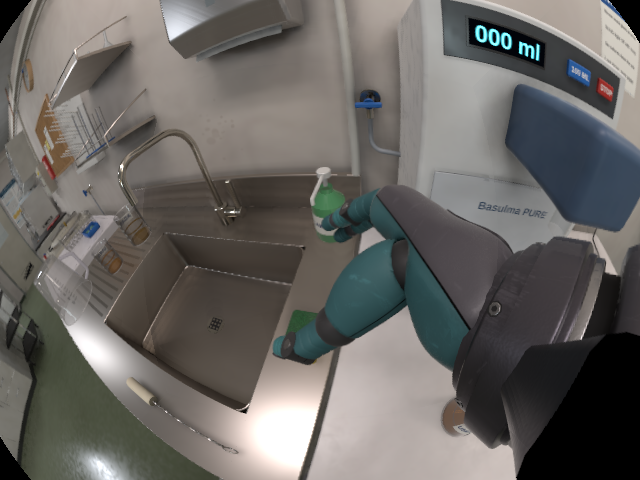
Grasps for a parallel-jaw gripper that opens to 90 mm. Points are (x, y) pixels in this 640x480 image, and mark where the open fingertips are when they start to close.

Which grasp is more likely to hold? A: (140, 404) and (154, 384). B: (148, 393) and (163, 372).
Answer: A

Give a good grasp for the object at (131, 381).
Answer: [[133, 395], [156, 388]]

